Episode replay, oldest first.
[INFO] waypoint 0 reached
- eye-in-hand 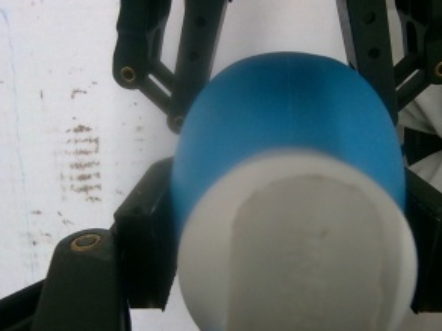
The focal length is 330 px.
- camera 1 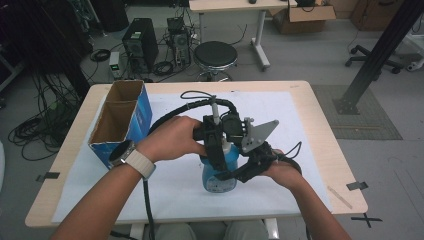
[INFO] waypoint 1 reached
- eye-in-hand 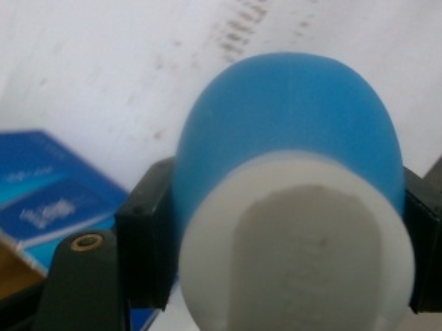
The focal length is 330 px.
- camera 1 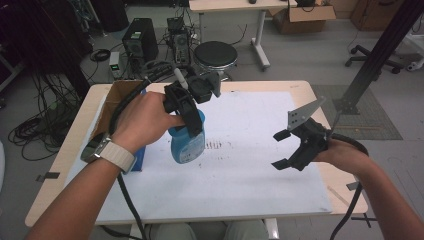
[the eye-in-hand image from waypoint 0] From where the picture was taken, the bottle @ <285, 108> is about 0.067 m away.
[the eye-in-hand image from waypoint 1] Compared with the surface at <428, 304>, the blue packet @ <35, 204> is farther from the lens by 0.220 m.
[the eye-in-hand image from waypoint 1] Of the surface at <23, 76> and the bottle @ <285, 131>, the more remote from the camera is the surface at <23, 76>.
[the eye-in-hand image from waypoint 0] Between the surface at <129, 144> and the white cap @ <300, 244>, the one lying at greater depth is the surface at <129, 144>.
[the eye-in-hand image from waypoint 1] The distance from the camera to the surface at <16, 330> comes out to 0.066 m.
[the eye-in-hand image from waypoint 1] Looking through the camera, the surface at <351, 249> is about 0.056 m away.
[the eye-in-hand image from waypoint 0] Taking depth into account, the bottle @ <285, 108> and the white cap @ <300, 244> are 0.028 m apart.
